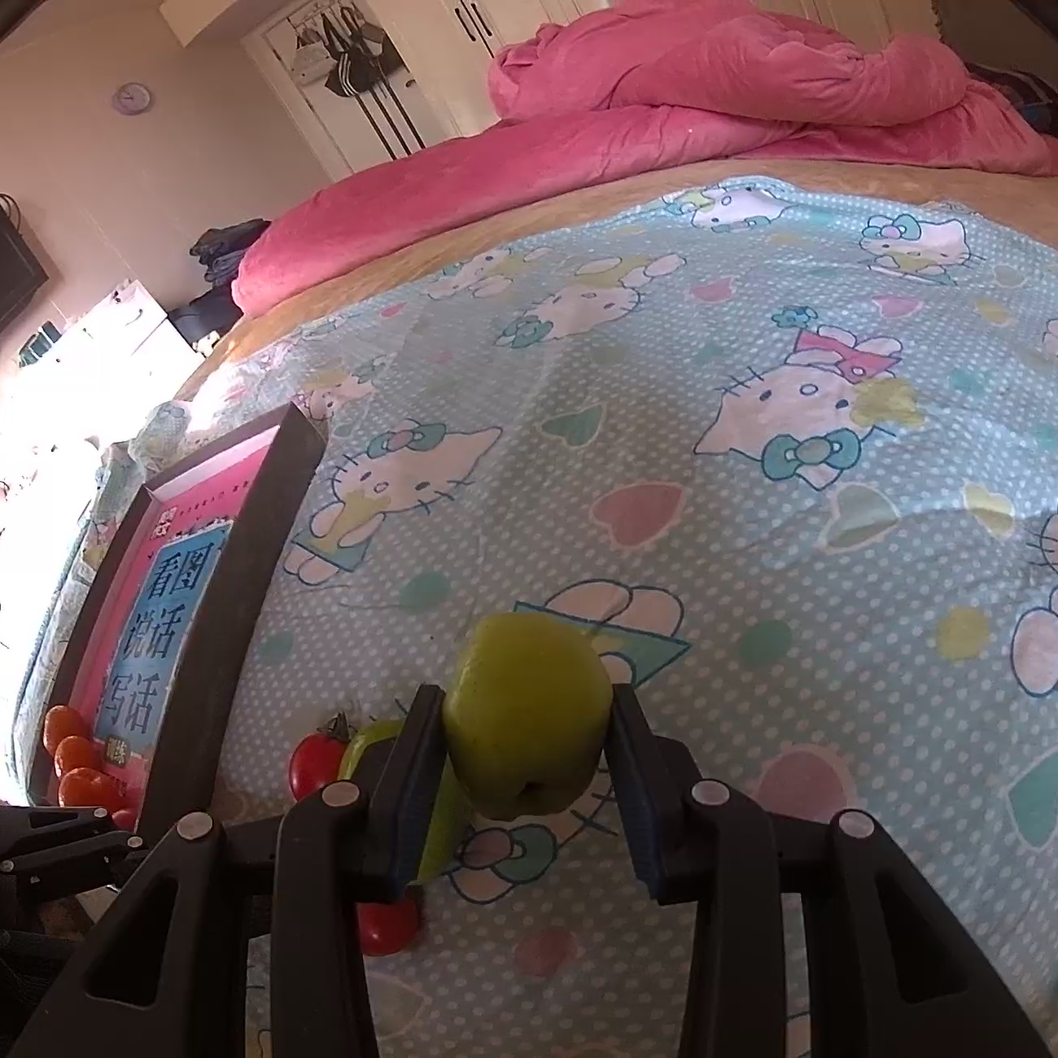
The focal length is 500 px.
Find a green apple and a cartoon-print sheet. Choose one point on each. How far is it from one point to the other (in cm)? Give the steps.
Green apple: pixel (526, 706), depth ≈ 10.0 cm
Cartoon-print sheet: pixel (838, 468), depth ≈ 15.8 cm
Gap in the image plane ≈ 13.3 cm
Depth gap = 15.8 − 10.0 = 5.8 cm
Total distance = √(gap in the image plane² + depth gap²) = √(13.3² + 5.8²) = 14.5 cm
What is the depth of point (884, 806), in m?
0.09
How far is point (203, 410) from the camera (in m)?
0.49
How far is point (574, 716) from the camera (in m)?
0.10
